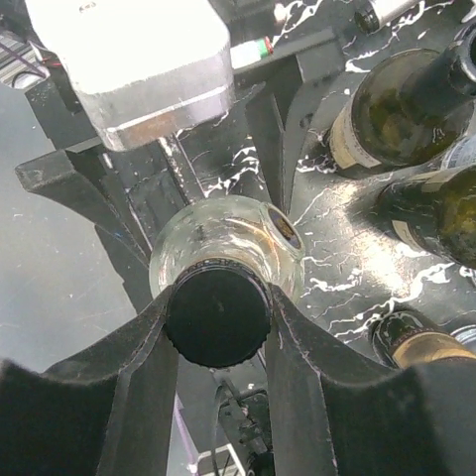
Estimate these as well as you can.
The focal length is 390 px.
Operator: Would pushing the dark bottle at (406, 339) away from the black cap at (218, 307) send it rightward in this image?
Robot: yes
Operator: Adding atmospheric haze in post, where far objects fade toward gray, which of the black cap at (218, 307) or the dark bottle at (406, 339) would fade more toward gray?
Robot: the dark bottle
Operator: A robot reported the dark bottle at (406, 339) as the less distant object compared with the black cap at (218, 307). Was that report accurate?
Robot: no
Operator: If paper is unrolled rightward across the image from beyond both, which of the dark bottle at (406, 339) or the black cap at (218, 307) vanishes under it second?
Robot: the dark bottle
